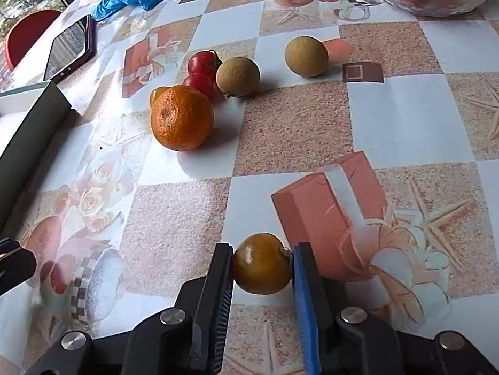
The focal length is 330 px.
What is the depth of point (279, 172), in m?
0.168
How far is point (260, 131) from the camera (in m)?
0.188
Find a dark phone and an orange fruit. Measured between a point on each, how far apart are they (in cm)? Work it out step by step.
Dark phone: pixel (74, 46), depth ≈ 35.6 cm
Orange fruit: pixel (181, 111), depth ≈ 17.2 cm
Gap across the image ≈ 23.8 cm
Depth gap = 35.6 - 17.2 = 18.4 cm
Distance = sqrt(gap across the image^2 + depth gap^2) = sqrt(23.8^2 + 18.4^2) = 30.1 cm
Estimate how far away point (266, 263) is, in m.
0.113
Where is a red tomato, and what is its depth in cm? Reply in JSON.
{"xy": [204, 62], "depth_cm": 21.5}
